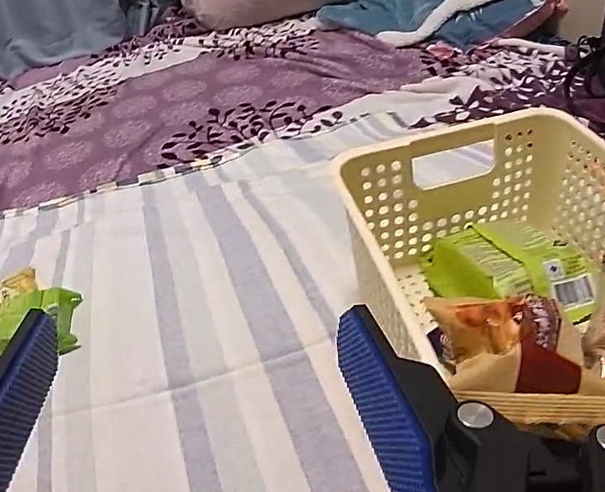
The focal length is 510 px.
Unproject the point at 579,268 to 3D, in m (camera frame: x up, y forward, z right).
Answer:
(-0.018, 0.270, 0.166)

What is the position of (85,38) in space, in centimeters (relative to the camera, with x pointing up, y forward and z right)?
(62.1, 132.4, -64.0)

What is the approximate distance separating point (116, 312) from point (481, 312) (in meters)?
0.294

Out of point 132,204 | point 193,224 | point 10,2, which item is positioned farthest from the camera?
point 10,2

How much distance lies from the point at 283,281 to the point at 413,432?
0.323m

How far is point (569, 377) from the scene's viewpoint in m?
0.163

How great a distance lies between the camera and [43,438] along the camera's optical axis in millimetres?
294

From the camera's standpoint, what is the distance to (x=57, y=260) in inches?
18.69

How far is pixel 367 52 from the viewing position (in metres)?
1.063

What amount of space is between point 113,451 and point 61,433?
0.141ft

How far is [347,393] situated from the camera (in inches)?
12.21

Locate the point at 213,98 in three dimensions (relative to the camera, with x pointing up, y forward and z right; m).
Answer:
(0.292, 0.964, -0.173)

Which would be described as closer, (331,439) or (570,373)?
(570,373)

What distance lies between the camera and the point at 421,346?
206mm

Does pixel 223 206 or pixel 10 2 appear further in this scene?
pixel 10 2

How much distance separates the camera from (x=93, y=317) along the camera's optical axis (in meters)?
0.394

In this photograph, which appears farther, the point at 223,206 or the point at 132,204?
the point at 132,204

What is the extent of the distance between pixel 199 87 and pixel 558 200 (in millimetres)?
831

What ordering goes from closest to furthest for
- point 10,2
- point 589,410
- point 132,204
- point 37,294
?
point 589,410 → point 37,294 → point 132,204 → point 10,2

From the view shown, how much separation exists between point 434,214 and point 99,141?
707 mm

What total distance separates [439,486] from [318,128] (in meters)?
0.777

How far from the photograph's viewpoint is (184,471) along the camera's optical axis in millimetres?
276

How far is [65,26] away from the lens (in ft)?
4.281
